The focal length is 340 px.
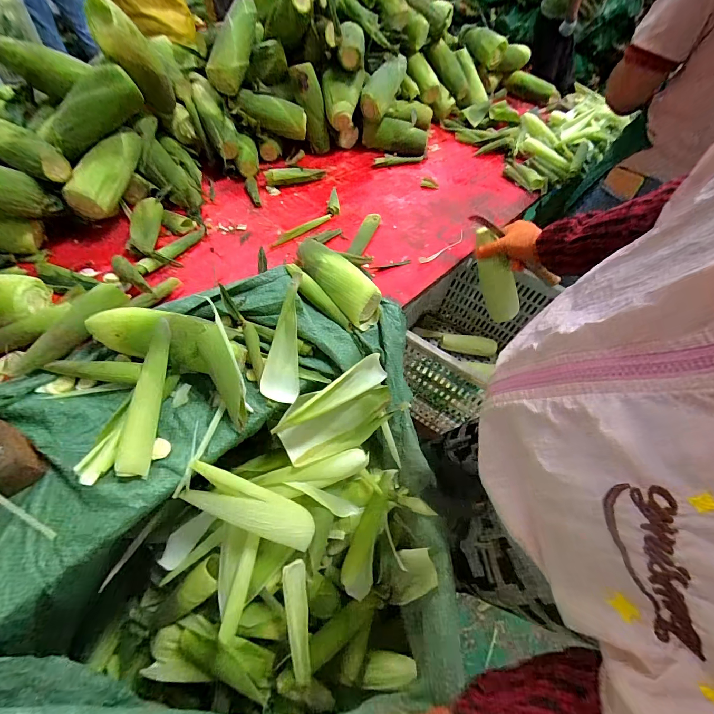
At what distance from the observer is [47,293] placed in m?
0.502

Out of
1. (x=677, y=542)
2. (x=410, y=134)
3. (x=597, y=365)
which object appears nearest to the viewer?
(x=677, y=542)

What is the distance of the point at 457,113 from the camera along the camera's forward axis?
40.96 inches

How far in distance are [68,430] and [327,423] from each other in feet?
1.060

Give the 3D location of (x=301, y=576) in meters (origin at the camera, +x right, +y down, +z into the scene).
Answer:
(-0.076, 0.300, 0.460)

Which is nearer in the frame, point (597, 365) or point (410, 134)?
point (597, 365)

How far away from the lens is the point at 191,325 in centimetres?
44.6

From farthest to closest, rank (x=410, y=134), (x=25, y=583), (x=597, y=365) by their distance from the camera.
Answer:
(x=410, y=134), (x=25, y=583), (x=597, y=365)

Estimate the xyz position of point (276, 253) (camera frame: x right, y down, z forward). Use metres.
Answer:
(-0.157, -0.203, 0.658)

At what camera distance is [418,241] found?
0.717m

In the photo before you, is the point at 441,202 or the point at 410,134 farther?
the point at 410,134

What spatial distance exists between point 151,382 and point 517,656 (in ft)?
3.880

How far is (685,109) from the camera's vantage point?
612 millimetres

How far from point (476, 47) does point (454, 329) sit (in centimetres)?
87.5

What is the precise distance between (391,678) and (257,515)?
1.232 feet

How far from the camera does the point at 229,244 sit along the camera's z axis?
0.664 meters

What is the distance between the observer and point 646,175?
71.0cm

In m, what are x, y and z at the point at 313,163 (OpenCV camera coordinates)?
(-0.112, -0.499, 0.866)

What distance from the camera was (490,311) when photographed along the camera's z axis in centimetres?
106.7

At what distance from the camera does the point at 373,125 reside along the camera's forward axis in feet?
2.884

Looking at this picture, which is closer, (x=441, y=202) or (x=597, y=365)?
(x=597, y=365)

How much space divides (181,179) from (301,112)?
1.158ft

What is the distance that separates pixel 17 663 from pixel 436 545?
0.506 meters
